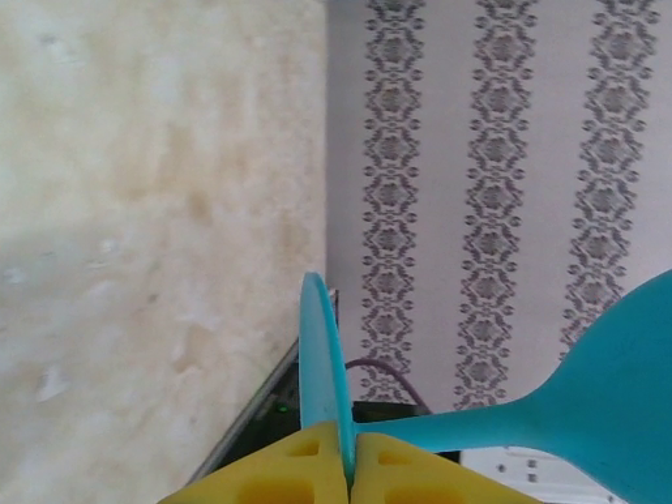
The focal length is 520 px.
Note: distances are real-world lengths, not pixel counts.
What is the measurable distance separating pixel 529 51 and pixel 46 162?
22.99 inches

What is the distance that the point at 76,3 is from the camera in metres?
0.187

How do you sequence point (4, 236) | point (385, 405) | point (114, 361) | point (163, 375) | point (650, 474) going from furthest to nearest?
1. point (385, 405)
2. point (163, 375)
3. point (114, 361)
4. point (4, 236)
5. point (650, 474)

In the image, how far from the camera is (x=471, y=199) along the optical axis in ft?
2.148

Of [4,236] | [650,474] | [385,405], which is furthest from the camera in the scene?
[385,405]

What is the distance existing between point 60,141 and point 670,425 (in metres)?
0.197

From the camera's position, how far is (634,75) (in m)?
0.593

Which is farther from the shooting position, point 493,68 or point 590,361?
point 493,68

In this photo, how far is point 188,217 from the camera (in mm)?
278

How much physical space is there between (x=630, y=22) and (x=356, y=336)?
0.508 meters

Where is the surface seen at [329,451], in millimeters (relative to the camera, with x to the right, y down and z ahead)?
(-1, 31, 79)

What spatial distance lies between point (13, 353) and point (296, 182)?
34.8 centimetres

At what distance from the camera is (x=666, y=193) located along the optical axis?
0.609 m

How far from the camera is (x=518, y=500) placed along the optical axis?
6.4cm

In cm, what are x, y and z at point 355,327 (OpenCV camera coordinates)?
(2.8, 10.5, 71.5)

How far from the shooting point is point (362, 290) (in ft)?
2.309

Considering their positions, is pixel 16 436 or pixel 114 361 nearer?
pixel 16 436

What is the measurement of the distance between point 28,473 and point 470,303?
582 mm

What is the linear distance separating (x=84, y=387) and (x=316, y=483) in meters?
0.161

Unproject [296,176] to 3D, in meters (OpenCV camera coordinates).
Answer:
(-0.037, -0.071, 0.490)

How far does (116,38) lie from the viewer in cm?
21.1

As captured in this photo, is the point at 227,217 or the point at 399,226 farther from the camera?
the point at 399,226

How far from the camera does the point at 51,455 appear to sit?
0.181 meters
